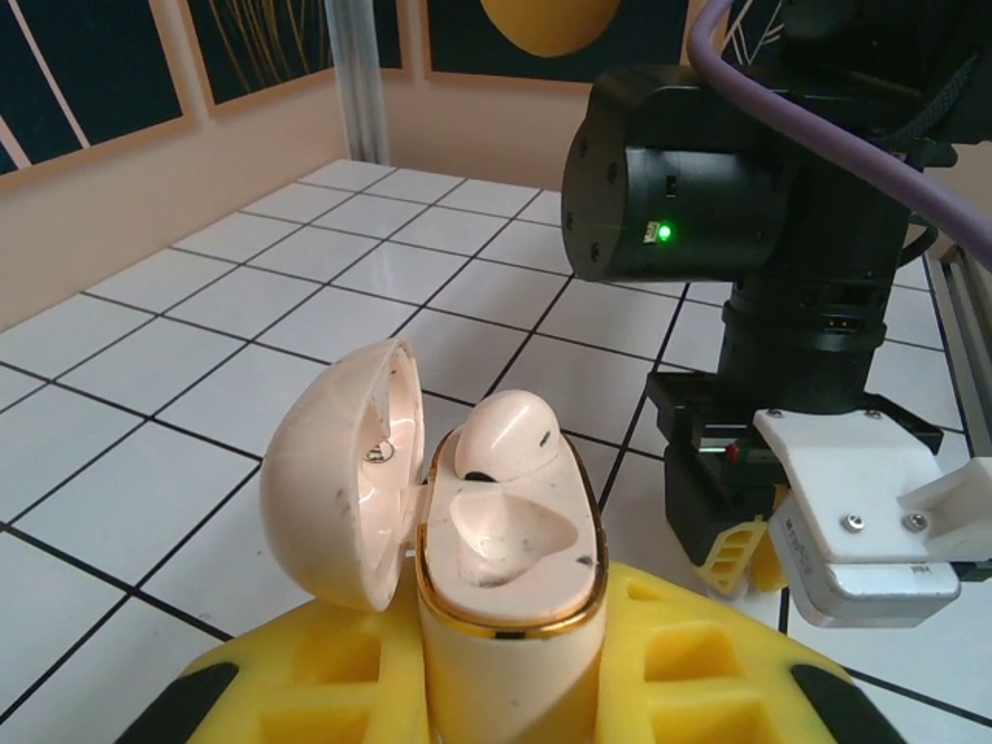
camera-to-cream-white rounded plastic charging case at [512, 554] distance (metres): 0.07
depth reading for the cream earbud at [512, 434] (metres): 0.09
